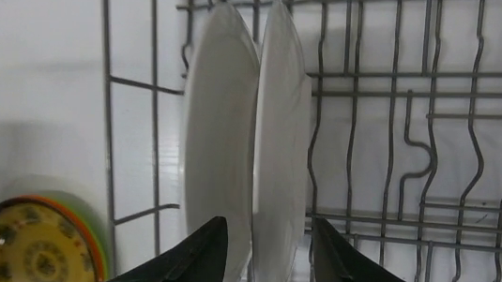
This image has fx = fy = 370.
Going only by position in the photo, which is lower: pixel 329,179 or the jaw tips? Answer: the jaw tips
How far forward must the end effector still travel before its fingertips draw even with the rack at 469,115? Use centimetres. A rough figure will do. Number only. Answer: 13
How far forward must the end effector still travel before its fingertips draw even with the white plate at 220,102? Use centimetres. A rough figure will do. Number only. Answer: 5
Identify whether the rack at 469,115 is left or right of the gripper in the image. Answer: right
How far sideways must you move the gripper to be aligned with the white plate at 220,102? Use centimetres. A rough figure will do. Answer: 2 left
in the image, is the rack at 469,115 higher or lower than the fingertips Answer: higher
